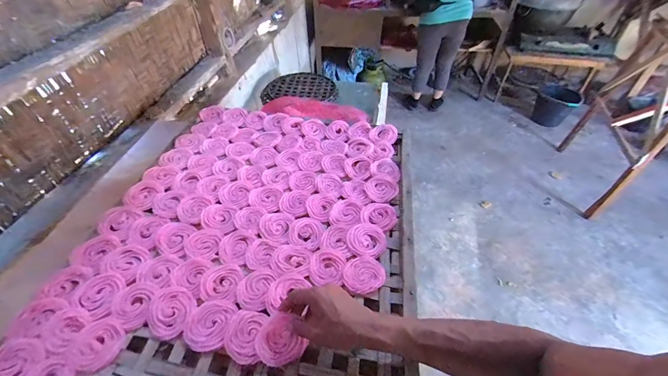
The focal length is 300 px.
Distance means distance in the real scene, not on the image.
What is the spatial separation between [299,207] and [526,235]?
153.2 centimetres

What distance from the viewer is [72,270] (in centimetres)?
52.0

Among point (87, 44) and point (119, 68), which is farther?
point (119, 68)

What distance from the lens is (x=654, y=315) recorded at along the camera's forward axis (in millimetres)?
1389

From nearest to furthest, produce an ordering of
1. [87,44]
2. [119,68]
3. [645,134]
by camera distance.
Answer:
[87,44] → [119,68] → [645,134]

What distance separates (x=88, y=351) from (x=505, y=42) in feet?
9.409

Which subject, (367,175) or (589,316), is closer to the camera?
(367,175)

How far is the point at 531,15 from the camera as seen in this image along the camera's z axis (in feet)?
7.278

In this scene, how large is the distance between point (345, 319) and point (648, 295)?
1.874 meters

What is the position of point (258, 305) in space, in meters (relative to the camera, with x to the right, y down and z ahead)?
(-0.121, 0.188, 0.486)

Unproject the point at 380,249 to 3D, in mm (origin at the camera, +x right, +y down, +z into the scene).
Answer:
(88, 116, 575)

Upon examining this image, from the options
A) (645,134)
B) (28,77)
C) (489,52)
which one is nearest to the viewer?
(28,77)

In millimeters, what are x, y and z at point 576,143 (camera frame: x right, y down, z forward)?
(1713, -314, 2145)

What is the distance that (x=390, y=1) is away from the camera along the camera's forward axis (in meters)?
2.263

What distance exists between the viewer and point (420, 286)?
1464mm

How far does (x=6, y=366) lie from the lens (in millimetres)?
419

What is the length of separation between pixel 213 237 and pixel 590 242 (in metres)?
1.943

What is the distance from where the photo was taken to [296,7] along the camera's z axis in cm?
222.3

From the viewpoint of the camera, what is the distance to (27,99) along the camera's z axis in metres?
0.717

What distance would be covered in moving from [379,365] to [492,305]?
1259mm

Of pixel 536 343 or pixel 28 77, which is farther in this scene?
pixel 28 77

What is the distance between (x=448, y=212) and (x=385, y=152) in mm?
1233

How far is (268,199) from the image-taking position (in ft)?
2.175
